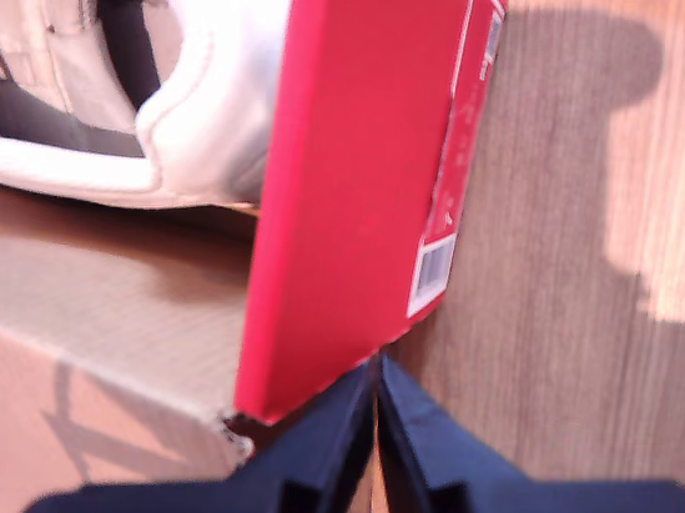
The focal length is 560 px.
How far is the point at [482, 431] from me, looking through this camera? It's 184 mm away.
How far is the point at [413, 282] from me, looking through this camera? It's 142 mm away.
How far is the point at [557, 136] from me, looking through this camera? It's 163 mm away.
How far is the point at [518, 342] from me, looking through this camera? It's 175 mm away.
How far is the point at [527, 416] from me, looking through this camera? It's 177 mm away.
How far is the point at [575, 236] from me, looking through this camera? It's 164 mm away.
